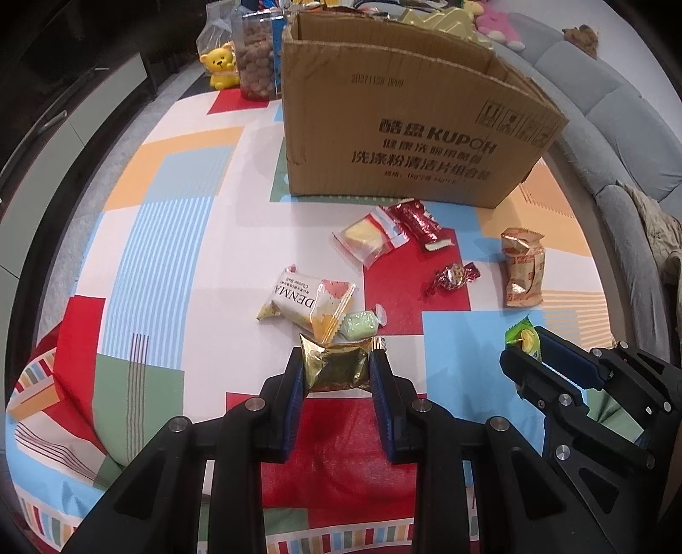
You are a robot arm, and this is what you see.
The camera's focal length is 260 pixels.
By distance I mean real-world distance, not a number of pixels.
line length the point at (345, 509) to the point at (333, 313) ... 6.0 inches
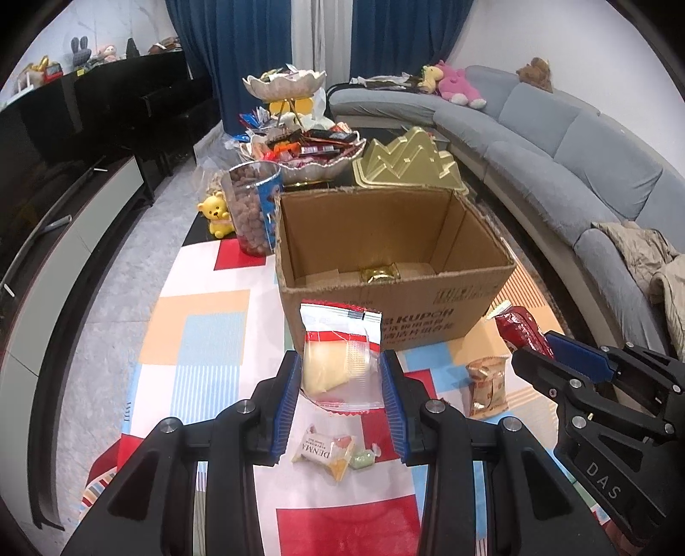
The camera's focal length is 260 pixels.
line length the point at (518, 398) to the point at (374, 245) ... 12.0 inches
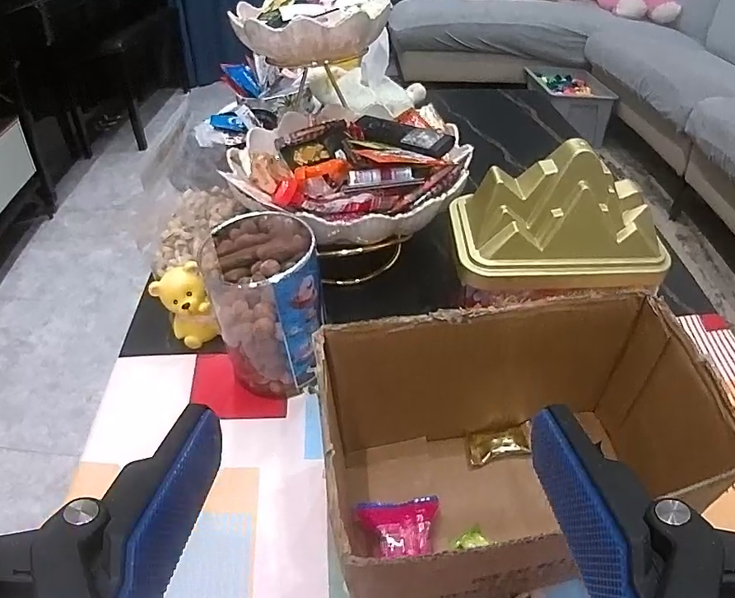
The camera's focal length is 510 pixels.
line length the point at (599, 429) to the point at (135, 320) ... 19.6 inches
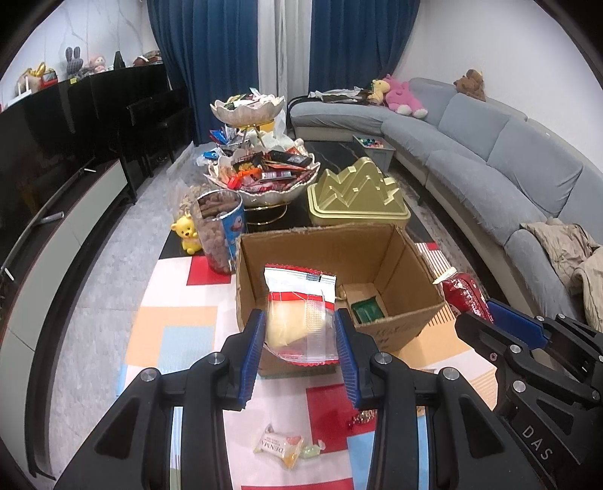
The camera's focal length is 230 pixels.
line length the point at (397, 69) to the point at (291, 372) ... 123.4 inches
